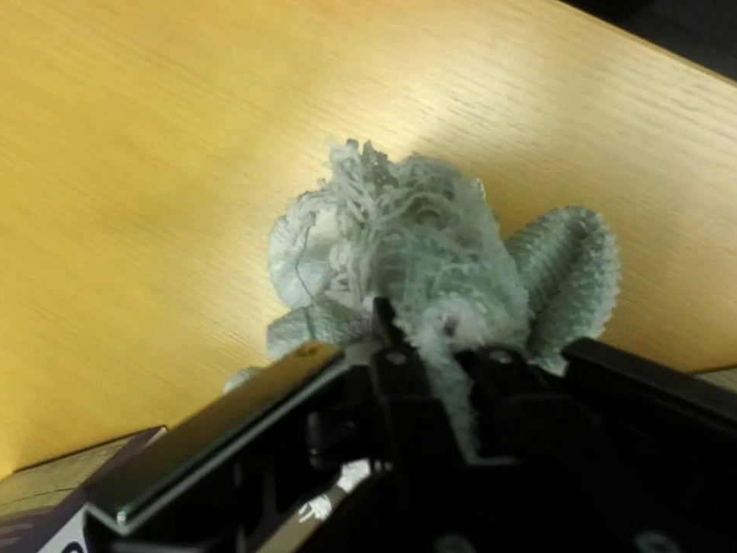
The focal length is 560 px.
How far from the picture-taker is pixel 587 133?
35.7 centimetres

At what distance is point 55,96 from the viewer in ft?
1.293

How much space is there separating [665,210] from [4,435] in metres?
0.533

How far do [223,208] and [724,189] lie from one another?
31.7 centimetres

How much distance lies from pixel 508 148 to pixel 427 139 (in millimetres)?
51

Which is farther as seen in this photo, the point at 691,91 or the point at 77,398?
the point at 77,398

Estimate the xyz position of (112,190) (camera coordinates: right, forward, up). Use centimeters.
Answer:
(-18.9, 40.3, 6.4)

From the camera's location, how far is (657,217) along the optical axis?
1.187 feet

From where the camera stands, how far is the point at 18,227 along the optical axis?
419mm

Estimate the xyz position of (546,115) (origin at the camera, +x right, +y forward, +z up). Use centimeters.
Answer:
(10.9, 35.8, 9.9)

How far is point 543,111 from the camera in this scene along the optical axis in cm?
35.7

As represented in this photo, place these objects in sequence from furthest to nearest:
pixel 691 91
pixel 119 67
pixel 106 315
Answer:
pixel 106 315 > pixel 119 67 > pixel 691 91

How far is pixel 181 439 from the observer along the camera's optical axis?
3.80 inches

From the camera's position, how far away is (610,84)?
1.148 ft

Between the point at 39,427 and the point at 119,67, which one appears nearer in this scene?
the point at 119,67

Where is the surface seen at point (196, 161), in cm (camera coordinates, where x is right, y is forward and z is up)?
(-12.1, 39.0, 8.1)

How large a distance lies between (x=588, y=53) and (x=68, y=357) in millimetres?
431

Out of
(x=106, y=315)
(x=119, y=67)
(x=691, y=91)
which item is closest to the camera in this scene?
(x=691, y=91)

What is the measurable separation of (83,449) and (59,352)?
0.086m

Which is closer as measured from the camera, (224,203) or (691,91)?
(691,91)

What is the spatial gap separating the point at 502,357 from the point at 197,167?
315mm

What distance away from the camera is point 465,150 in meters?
0.368

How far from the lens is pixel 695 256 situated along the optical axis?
36.3 cm
